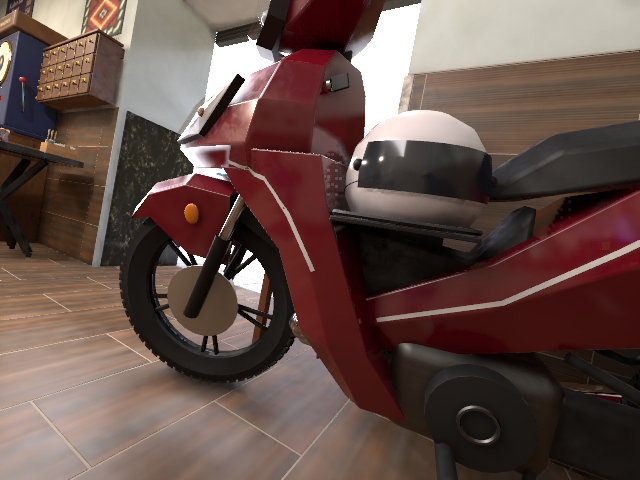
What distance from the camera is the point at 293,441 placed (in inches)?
27.92

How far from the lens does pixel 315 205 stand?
1.715 feet

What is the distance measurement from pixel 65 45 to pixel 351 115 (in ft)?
9.335

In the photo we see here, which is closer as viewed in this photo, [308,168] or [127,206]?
[308,168]

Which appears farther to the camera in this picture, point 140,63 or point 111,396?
point 140,63

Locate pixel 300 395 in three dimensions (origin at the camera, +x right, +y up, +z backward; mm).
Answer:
(-64, -511, -915)

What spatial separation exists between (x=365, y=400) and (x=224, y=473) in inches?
13.22

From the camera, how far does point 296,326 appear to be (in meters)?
0.640

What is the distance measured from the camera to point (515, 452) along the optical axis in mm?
454

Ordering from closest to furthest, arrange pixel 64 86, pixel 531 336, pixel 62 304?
1. pixel 531 336
2. pixel 62 304
3. pixel 64 86

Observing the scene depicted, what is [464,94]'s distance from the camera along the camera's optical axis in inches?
38.84

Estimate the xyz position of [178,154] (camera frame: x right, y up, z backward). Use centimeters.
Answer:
(-127.6, 77.1, -250.9)

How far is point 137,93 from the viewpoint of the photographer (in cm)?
215.5

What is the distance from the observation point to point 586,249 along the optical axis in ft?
1.369

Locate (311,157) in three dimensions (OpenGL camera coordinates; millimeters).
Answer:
(-16, 153, -515)

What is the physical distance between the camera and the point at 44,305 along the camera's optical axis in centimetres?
124.6

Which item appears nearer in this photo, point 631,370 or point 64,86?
point 631,370

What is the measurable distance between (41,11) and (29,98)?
1.440m

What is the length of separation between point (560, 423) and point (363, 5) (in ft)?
2.677

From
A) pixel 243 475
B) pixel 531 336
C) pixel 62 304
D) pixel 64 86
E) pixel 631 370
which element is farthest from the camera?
pixel 64 86

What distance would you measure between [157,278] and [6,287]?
2.556ft

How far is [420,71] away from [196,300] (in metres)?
1.125

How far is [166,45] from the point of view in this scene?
2.281m
